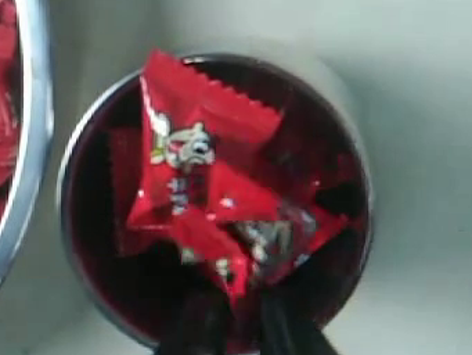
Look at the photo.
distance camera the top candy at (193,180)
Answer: 0.128 m
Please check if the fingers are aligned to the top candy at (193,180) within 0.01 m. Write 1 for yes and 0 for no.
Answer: 0
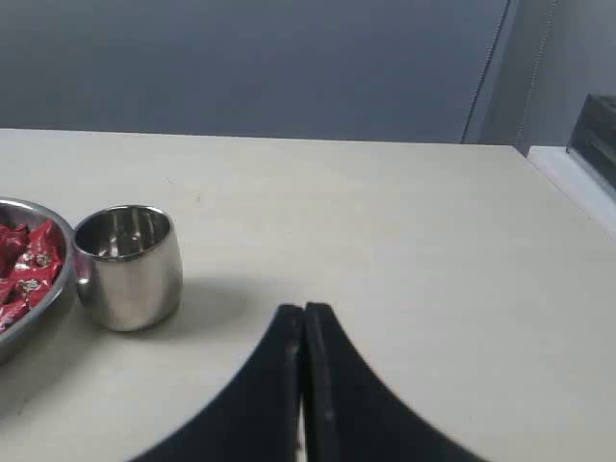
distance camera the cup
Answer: 0.318 m
